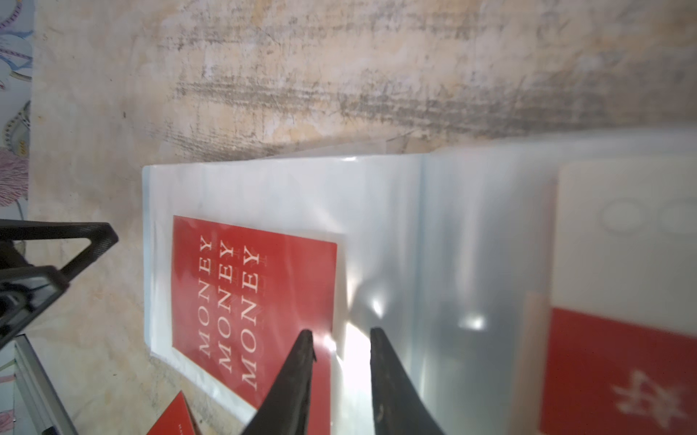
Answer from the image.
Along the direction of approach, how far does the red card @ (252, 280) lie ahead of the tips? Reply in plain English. To be level with the red card @ (252, 280), the gripper must still advance 1.8 inches.
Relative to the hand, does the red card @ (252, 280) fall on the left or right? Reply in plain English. The red card @ (252, 280) is positioned to the gripper's left.
